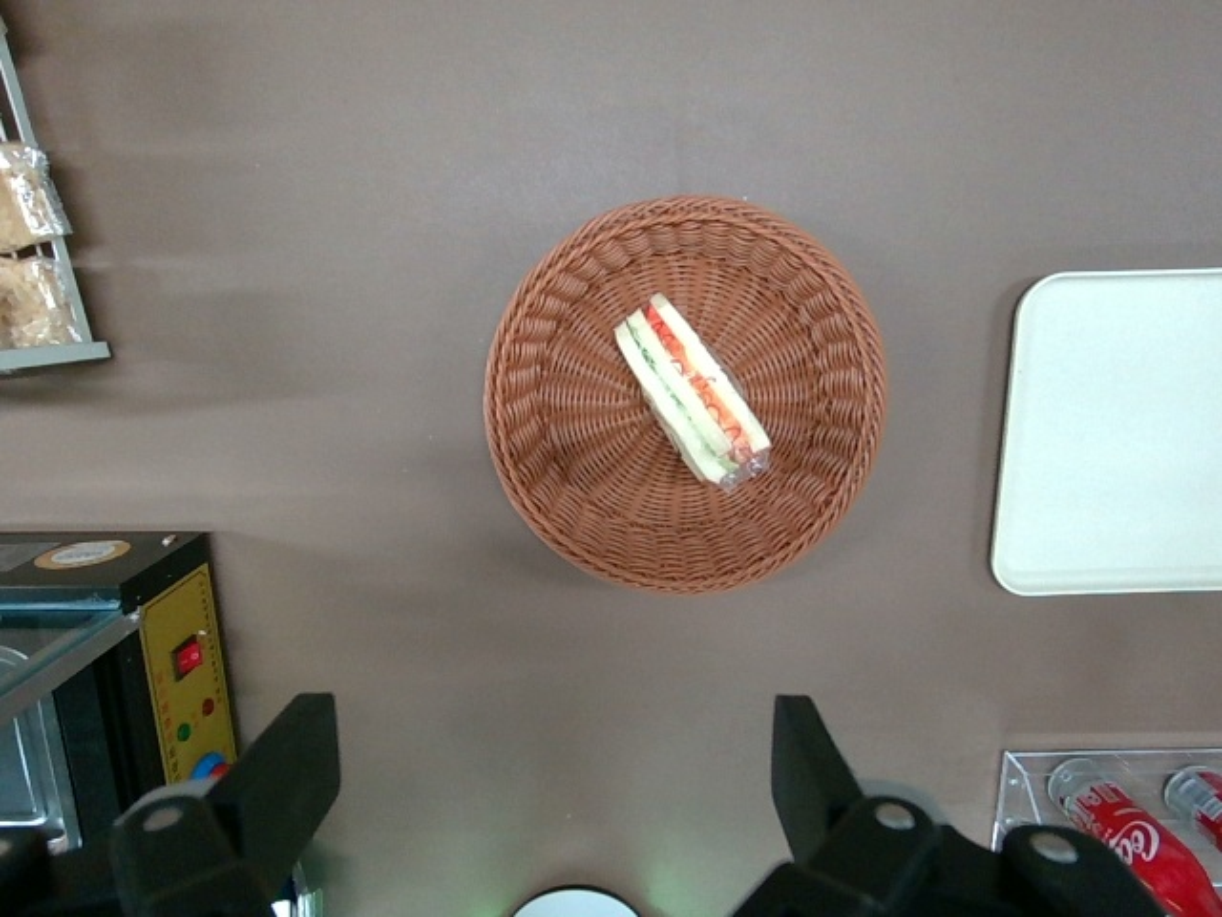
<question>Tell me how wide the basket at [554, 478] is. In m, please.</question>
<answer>0.288 m.</answer>
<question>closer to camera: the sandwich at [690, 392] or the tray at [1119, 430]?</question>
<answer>The sandwich.</answer>
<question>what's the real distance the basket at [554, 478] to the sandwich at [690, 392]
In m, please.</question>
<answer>0.146 m.</answer>
